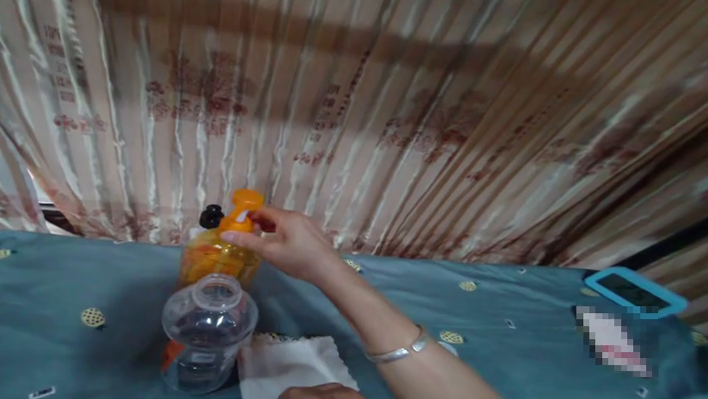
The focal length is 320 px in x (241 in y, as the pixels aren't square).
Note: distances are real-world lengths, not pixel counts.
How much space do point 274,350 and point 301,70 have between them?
74.1 centimetres

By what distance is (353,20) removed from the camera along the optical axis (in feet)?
2.40

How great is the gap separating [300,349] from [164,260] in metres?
0.29

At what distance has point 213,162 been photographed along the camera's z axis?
81.5cm

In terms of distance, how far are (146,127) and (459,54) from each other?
0.73 m

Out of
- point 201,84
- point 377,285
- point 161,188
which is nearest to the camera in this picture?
point 377,285

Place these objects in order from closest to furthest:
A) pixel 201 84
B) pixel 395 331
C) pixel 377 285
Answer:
pixel 395 331
pixel 377 285
pixel 201 84

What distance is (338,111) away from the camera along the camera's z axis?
0.83 metres

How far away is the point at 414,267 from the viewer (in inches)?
27.18

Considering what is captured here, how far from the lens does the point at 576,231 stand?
55.81 inches

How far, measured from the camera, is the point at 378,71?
31.92 inches

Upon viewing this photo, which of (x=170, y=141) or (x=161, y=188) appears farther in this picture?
(x=161, y=188)

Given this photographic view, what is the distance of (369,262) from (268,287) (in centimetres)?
24.1

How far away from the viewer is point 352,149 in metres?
0.95

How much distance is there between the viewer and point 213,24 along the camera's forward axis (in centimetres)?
63.0

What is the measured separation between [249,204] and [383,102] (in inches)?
27.68

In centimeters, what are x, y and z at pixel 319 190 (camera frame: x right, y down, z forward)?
(-10.3, -3.4, 96.6)

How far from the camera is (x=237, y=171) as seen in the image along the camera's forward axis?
0.85 meters

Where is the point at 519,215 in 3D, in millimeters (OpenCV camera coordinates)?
(558, 92, 1333)

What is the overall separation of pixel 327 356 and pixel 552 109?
1043 mm

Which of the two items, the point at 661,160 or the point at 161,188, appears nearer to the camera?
the point at 161,188

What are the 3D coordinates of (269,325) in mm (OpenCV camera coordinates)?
(-121, 250, 435)

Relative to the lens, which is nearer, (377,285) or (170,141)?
(377,285)
